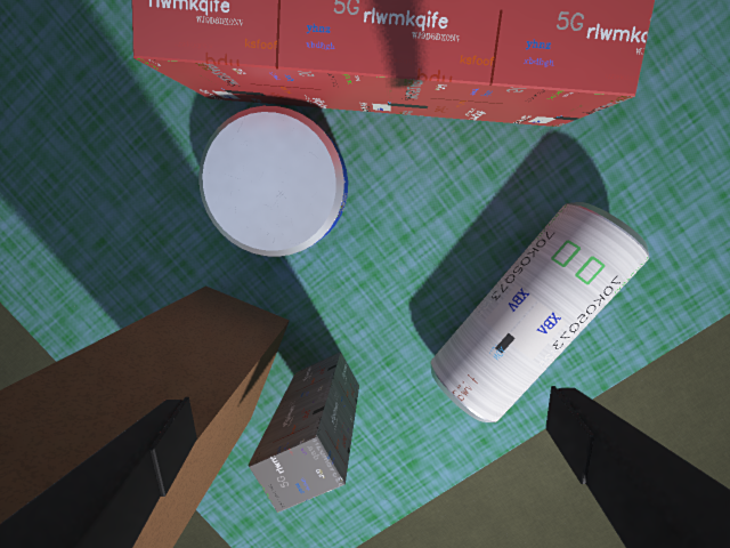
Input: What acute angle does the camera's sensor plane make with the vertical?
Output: roughly 78°
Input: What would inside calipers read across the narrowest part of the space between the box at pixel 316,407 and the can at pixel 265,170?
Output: roughly 77 mm
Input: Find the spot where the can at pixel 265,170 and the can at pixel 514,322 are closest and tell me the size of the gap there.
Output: roughly 101 mm
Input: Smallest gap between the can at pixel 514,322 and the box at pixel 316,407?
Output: roughly 53 mm
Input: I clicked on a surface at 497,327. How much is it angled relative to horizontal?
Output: roughly 44°
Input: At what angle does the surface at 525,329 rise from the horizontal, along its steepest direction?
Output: roughly 18°
